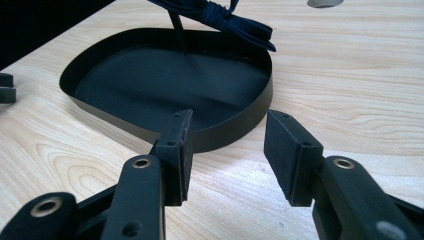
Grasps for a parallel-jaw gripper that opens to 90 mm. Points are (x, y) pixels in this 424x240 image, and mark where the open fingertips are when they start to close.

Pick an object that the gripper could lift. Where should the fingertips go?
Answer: [[107, 133], [124, 117]]

